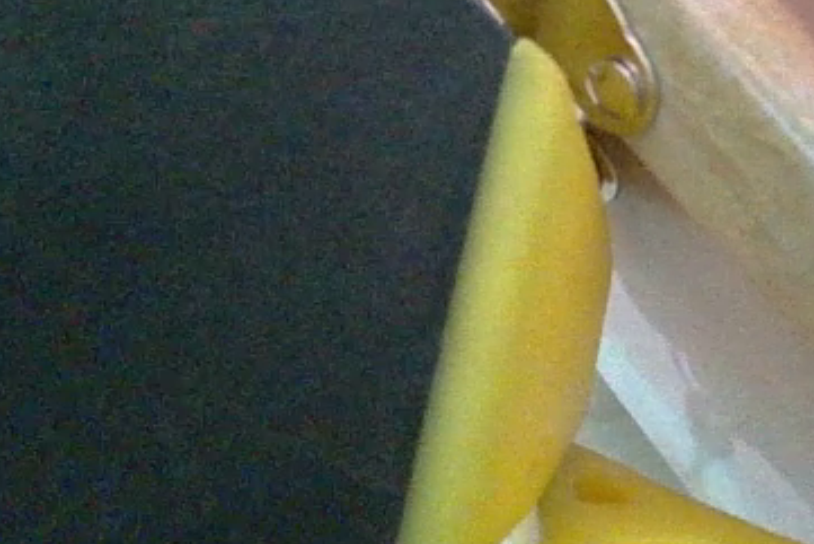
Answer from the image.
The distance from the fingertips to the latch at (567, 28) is 5.3 cm.
